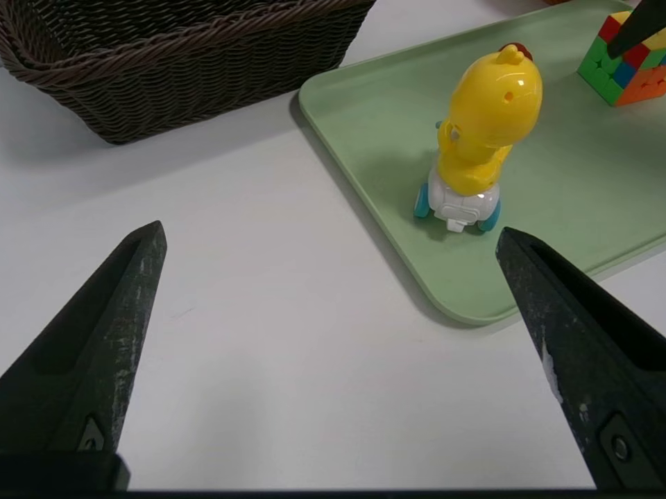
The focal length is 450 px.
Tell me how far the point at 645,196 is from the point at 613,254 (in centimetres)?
6.8

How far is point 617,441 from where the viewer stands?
3.16 inches

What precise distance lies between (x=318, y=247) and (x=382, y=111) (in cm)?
15.3

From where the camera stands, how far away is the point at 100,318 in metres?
0.080

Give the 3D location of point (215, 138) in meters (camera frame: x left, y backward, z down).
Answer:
(0.102, -0.377, -0.096)

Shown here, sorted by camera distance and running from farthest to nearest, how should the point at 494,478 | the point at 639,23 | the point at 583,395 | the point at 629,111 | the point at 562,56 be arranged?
the point at 562,56
the point at 629,111
the point at 639,23
the point at 494,478
the point at 583,395

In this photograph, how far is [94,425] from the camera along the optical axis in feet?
0.237

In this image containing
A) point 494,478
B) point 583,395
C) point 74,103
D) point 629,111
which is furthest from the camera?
point 629,111

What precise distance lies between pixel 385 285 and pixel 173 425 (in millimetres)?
160

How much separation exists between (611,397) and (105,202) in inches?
13.59

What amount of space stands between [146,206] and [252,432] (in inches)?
7.44

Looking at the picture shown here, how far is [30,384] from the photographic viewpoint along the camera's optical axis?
0.215 ft

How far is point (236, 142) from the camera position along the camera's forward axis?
0.375m

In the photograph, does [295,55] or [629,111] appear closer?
[295,55]

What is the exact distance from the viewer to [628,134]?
1.306ft

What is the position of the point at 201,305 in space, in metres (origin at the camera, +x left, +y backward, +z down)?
(0.088, -0.292, 0.037)

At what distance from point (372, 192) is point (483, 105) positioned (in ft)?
0.370

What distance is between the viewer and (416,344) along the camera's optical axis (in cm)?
28.6

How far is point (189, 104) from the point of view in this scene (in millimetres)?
363

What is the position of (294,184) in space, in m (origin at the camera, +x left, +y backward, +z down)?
(0.031, -0.353, -0.052)

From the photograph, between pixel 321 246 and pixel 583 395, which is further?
pixel 321 246

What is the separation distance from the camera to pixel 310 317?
292 millimetres
